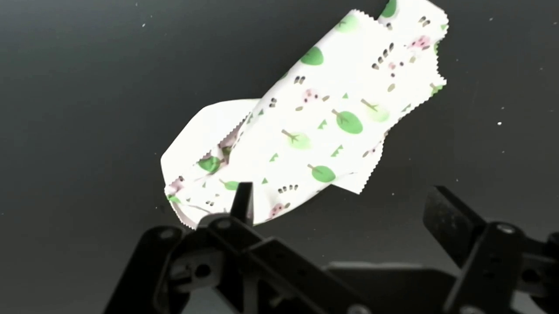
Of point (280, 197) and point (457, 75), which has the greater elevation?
Point (280, 197).
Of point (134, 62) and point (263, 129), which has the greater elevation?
Point (263, 129).
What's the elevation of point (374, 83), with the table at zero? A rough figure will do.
19 mm.
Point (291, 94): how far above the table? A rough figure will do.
30 mm.
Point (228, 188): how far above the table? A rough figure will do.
41 mm.
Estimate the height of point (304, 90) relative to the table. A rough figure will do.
29 mm.
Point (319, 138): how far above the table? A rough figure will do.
29 mm.
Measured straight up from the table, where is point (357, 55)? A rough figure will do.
20 mm.
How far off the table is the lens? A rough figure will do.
224 mm.
